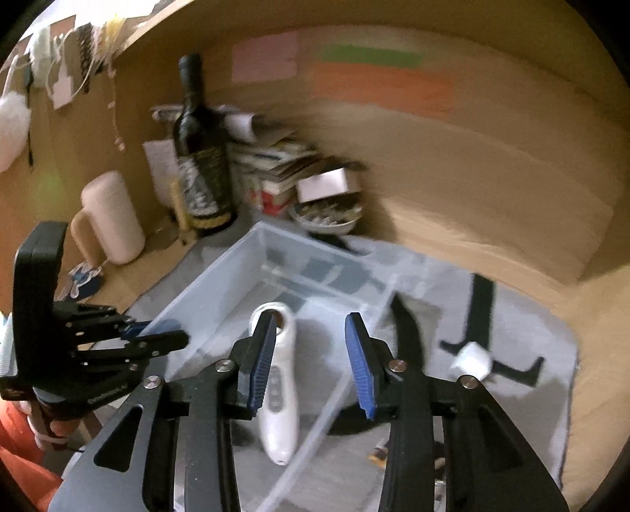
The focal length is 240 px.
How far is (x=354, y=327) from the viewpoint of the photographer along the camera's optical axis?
10.4 centimetres

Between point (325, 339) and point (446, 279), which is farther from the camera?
point (446, 279)

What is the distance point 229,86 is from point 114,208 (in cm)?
31.8

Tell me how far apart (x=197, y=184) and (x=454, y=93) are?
0.359 m

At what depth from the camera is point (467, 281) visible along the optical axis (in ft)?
0.980

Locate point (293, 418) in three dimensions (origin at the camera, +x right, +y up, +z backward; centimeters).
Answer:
(-1.3, -13.2, -17.2)

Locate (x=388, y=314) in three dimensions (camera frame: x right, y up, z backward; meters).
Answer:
(0.095, -0.063, -0.272)

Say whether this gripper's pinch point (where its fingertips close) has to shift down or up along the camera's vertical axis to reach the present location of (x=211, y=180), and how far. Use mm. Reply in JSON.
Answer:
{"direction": "up", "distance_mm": 141}

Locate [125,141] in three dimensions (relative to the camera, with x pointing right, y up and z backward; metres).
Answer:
(-0.320, 0.208, -0.294)

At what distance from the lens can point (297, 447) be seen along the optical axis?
16.6cm

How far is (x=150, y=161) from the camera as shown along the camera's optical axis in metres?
0.355

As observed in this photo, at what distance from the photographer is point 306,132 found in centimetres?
36.9

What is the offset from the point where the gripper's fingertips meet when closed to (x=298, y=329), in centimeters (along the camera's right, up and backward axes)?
(-1.2, -3.8, -12.8)

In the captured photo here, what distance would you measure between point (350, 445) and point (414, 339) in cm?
13.6

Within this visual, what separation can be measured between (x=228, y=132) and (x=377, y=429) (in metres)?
0.388

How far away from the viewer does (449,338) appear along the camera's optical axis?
0.792 ft

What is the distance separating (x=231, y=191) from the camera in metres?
0.328

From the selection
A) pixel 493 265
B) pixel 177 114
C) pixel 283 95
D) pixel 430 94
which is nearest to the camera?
pixel 430 94

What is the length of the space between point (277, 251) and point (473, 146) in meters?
0.297

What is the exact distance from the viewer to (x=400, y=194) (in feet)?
1.146

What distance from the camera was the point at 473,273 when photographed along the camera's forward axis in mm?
307

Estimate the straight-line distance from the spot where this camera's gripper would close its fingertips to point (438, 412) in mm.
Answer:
82

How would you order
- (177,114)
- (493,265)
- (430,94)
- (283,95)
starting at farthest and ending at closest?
(283,95)
(493,265)
(177,114)
(430,94)

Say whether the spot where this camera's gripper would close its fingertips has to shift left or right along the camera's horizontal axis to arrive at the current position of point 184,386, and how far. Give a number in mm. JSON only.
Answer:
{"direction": "left", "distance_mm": 44}

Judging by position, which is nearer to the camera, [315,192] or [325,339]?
[325,339]

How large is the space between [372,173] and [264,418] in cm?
35.3

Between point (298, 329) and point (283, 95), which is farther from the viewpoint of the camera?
point (283, 95)
